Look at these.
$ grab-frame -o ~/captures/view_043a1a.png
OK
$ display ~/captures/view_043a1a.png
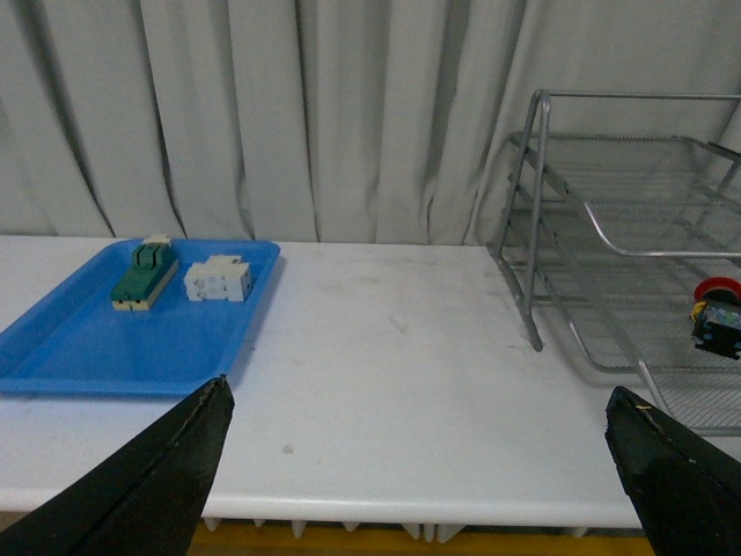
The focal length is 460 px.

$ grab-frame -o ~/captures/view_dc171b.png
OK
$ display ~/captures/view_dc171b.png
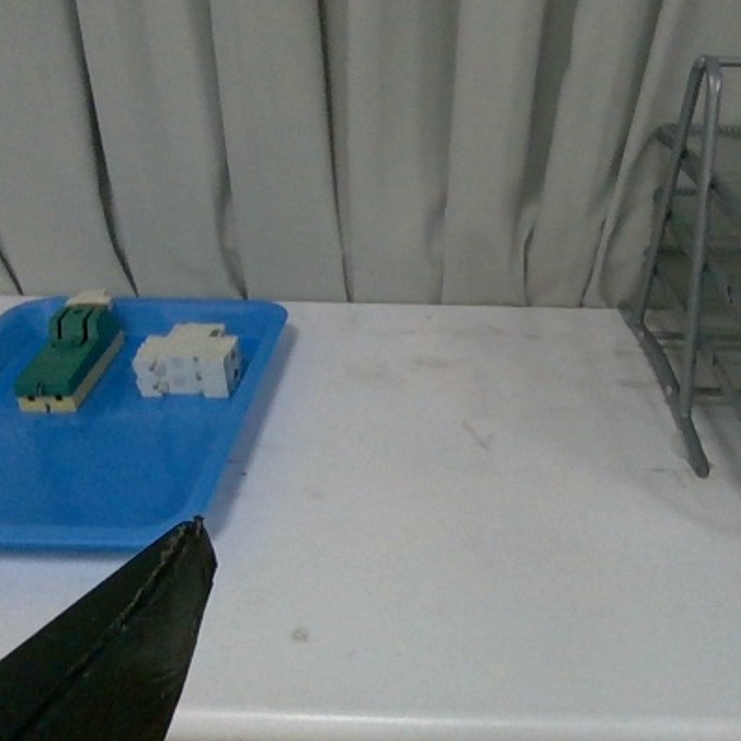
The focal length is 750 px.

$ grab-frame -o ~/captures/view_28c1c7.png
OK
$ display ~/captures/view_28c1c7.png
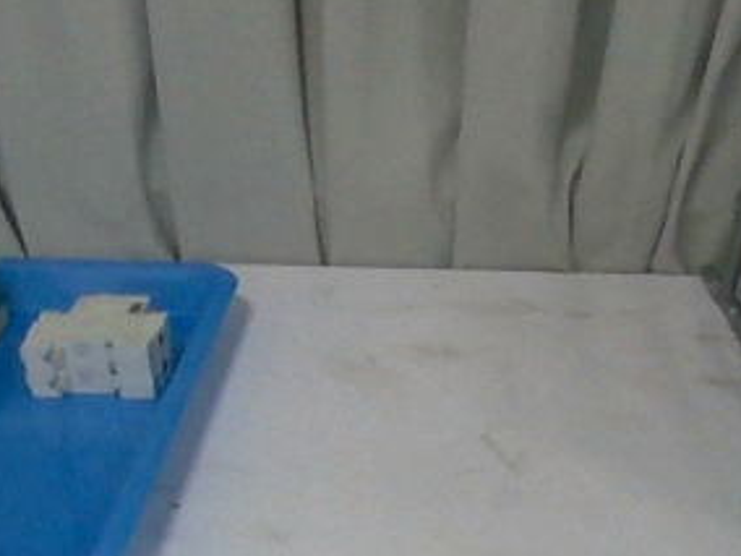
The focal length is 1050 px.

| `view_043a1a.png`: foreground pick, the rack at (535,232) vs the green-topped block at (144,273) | rack |
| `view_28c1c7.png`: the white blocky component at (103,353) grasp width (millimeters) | 83 |
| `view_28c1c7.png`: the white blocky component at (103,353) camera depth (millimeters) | 588 |
